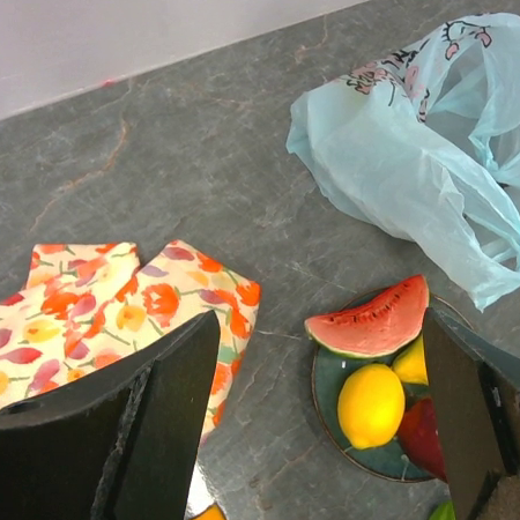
The distance separating the orange-floral cloth at (88, 309) and the plate at (385, 461) is roughly 35.0 cm.
To fit around the watermelon slice, the fingers should spread 5.9 cm.
From the viewpoint of this photo, the orange-floral cloth is 46.7 cm away.
The image puts the watermelon slice at a depth of 48.9 cm.
